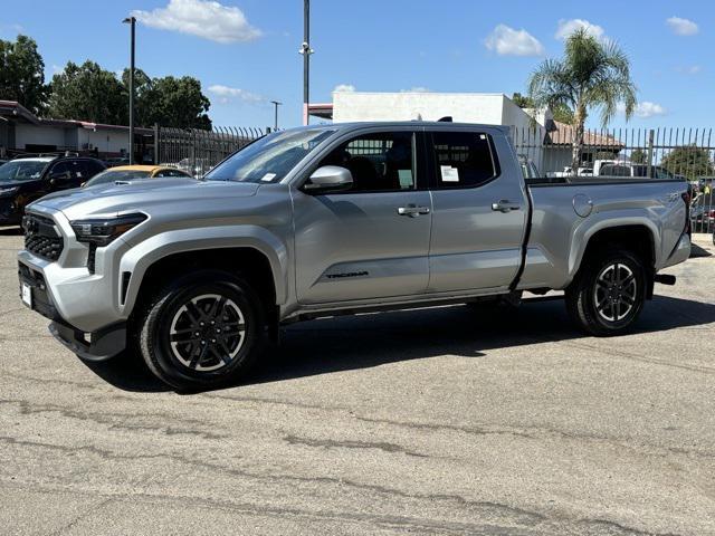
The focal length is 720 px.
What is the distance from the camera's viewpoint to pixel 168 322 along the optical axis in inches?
199

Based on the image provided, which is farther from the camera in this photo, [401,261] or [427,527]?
[401,261]

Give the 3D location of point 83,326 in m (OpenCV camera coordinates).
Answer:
(-1.87, 0.40, 4.93)

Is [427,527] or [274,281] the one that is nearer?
[427,527]

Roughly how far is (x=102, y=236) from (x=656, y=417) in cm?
394

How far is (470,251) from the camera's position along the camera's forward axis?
6.25m

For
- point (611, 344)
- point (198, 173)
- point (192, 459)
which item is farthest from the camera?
point (198, 173)

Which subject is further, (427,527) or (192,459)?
(192,459)

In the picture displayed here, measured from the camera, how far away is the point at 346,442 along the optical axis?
4.40 metres

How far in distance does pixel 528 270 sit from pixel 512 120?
2225 centimetres

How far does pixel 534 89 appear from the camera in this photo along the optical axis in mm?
24156

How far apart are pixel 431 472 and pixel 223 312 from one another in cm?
202

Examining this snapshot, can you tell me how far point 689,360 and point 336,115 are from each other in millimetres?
22035

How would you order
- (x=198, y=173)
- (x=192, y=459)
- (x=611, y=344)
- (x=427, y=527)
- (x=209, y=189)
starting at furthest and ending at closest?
(x=198, y=173) → (x=611, y=344) → (x=209, y=189) → (x=192, y=459) → (x=427, y=527)

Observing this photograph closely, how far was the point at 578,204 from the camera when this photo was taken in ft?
22.2

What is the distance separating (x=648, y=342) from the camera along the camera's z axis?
7141 millimetres

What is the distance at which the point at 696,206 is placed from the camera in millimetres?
18406

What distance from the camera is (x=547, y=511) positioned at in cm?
357

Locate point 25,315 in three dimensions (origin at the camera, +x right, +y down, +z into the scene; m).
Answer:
(-3.58, 0.51, 7.81)

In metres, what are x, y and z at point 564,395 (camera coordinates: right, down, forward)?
(1.54, 0.95, 5.38)

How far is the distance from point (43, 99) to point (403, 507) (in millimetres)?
81722

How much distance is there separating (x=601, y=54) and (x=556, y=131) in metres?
20.8

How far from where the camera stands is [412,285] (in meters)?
6.01
